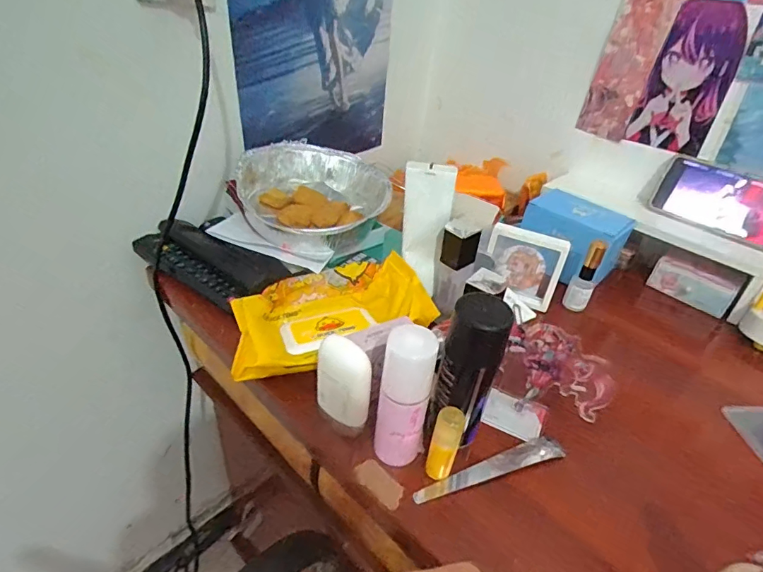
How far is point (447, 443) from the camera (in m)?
0.356
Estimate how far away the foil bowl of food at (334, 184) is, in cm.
58.5
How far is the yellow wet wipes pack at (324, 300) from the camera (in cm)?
48.2
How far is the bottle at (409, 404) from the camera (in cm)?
35.7
